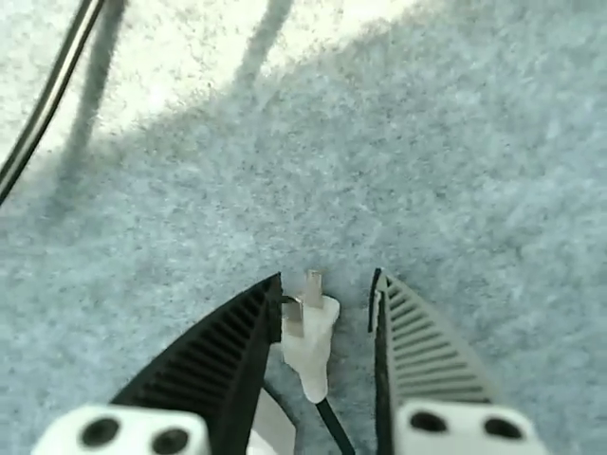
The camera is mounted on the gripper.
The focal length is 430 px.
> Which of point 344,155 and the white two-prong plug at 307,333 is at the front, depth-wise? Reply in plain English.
Of the white two-prong plug at 307,333 and point 344,155, the one nearer the lens is point 344,155.
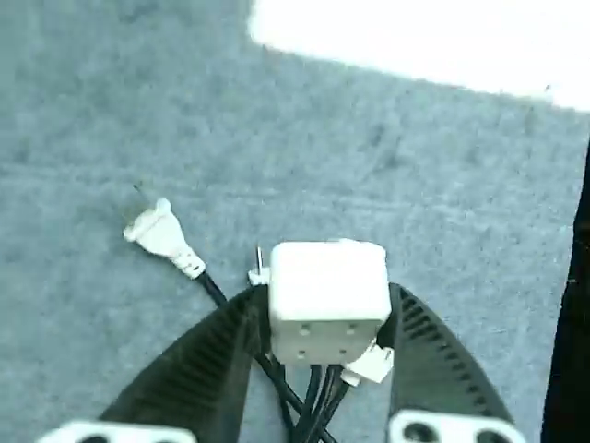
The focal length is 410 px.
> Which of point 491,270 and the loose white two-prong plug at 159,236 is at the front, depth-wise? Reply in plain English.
Of the loose white two-prong plug at 159,236 and point 491,270, the one nearer the lens is the loose white two-prong plug at 159,236.
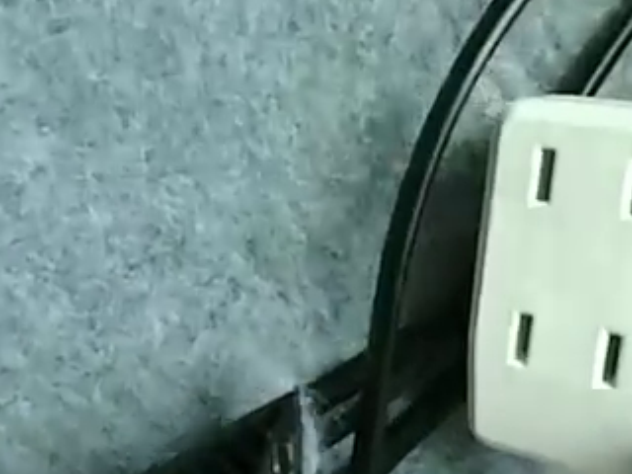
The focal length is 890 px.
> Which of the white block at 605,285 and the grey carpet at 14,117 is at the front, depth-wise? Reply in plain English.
Of the grey carpet at 14,117 and the white block at 605,285, the one nearer the lens is the white block.
